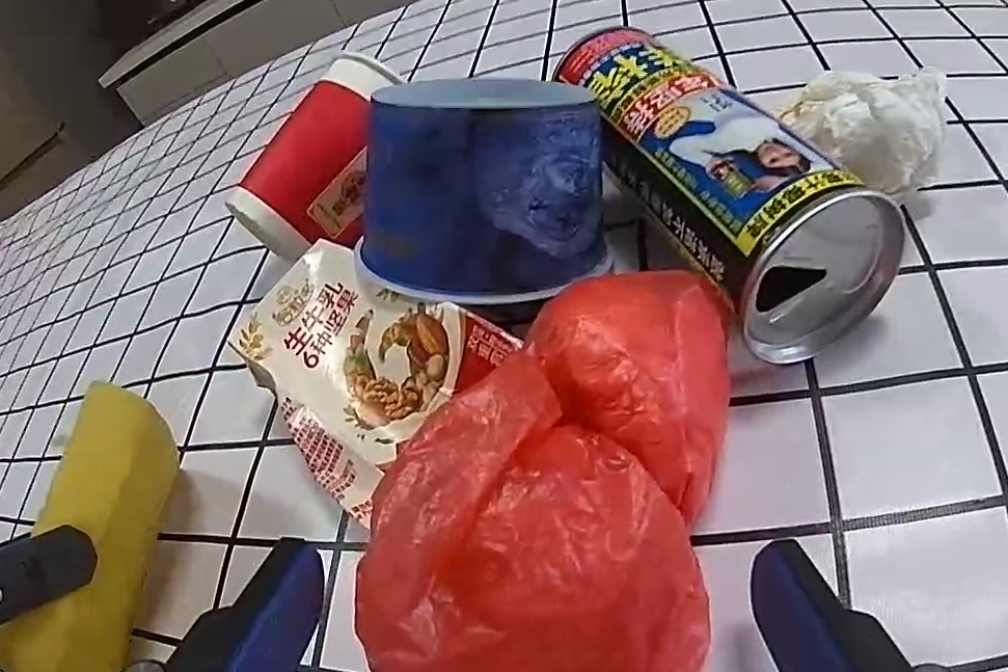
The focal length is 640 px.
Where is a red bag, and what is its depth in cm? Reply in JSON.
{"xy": [530, 599], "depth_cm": 9.8}
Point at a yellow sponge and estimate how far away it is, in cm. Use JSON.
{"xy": [115, 473], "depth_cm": 16.6}
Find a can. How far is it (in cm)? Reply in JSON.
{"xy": [801, 247], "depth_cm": 13.6}
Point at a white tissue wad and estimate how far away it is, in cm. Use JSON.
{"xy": [882, 130], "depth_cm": 15.3}
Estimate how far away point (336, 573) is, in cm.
17.2
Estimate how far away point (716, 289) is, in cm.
14.9
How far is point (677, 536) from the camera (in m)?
0.11
